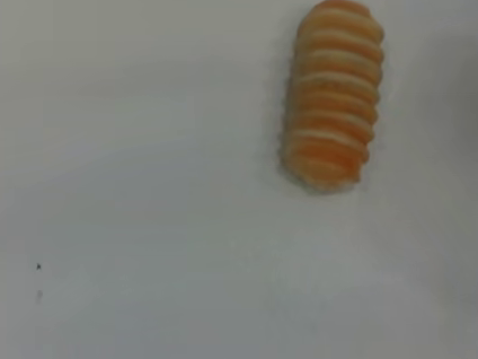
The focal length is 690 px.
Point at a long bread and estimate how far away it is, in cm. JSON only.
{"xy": [334, 93], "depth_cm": 47.5}
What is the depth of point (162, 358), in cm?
45.8
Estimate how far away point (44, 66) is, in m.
0.53
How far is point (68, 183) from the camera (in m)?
0.50
